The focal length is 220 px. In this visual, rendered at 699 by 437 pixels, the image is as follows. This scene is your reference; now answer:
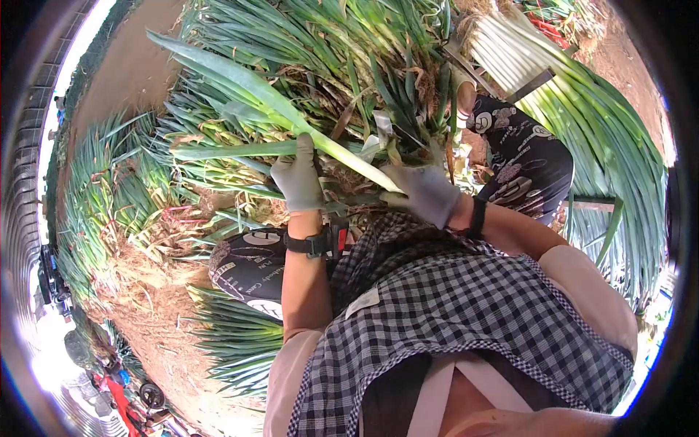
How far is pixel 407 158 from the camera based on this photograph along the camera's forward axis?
58.0 cm

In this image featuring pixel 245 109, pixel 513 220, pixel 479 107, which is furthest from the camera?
pixel 479 107

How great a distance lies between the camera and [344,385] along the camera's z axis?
0.160 m

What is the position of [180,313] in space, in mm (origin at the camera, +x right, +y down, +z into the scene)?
(-996, 584, 1012)

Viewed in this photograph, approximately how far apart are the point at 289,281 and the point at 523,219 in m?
0.393

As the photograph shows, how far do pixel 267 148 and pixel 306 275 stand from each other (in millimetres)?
207

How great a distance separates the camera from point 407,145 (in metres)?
0.589

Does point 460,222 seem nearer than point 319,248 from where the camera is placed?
Yes

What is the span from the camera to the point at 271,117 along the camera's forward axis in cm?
31.8

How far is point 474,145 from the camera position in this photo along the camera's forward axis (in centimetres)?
68.2

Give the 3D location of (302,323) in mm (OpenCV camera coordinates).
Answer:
(-69, 179, 344)

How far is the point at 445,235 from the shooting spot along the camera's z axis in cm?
37.1

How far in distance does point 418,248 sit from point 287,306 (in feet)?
0.805

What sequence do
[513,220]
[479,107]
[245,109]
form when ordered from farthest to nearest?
1. [479,107]
2. [245,109]
3. [513,220]

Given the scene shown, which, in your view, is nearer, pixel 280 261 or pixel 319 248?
pixel 319 248

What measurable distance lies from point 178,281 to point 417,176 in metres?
1.074

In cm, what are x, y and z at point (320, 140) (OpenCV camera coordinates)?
(-3.4, -11.6, 32.1)

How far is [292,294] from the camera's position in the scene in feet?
1.130

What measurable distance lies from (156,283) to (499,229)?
1.695 metres

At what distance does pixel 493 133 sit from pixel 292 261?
558 millimetres

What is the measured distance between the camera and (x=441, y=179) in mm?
298

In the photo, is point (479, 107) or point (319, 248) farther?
point (479, 107)

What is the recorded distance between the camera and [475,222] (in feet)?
1.202
